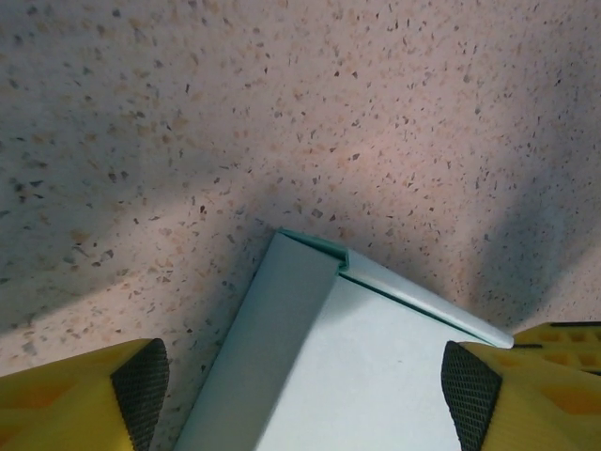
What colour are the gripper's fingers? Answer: The gripper's fingers are yellow with dark pads.
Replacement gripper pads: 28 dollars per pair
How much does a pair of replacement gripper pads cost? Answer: 28 dollars
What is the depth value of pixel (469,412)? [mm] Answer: Estimated at 81 mm.
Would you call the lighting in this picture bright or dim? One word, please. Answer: Dim
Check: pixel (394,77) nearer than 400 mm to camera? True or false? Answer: true
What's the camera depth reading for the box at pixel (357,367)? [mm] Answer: 108 mm from the camera.
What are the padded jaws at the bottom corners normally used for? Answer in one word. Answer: Gripping
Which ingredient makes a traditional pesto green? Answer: Fresh basil
